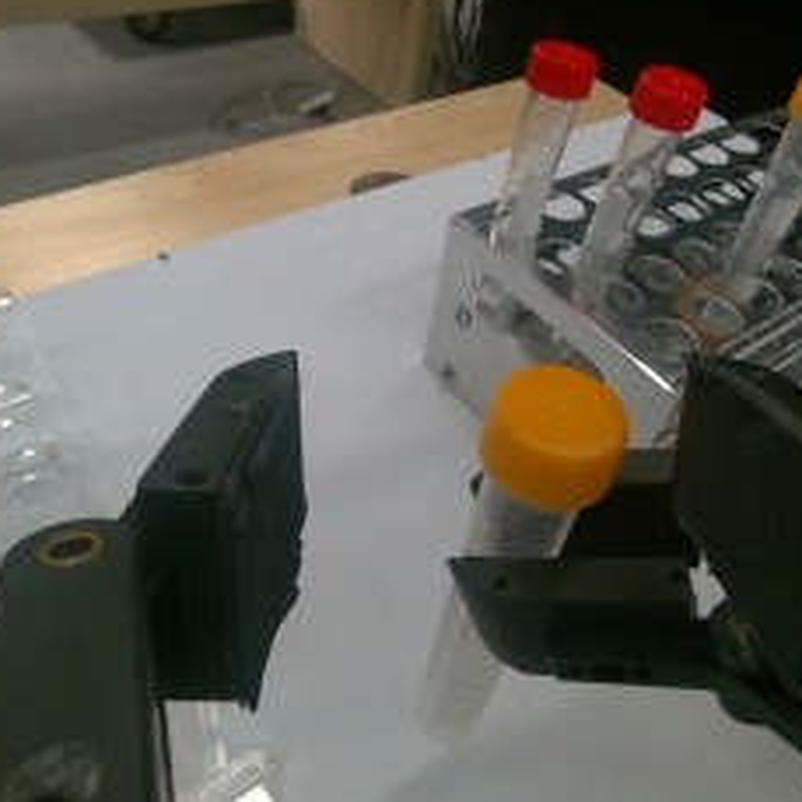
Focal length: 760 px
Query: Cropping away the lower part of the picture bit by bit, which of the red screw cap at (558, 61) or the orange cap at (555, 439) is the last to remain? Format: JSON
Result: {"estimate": "the red screw cap"}
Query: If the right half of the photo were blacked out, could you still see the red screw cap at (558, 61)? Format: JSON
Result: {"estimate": "no"}
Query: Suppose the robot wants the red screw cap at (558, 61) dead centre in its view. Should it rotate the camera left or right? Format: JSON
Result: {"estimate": "right"}
